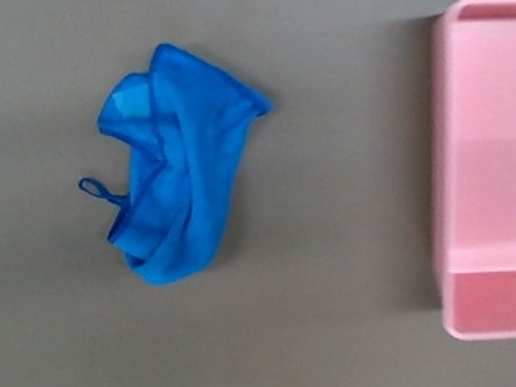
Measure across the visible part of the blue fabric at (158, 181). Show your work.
Actual span ~ 17.5 cm
Edges: (127, 263), (204, 61)
Span in the image = sqrt((204 - 127)**2 + (263 - 61)**2) = 216 px
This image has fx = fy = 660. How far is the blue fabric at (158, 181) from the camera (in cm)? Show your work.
Depth = focal length * actual span / span in the image = 660 * 17.5 / 216 = 53.5 cm
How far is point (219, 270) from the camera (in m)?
0.572
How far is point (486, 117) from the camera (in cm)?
53.3
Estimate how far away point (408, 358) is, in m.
0.592
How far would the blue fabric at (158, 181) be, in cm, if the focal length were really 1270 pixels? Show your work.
Depth = focal length * actual span / span in the image = 1270 * 17.5 / 216 = 102.9 cm
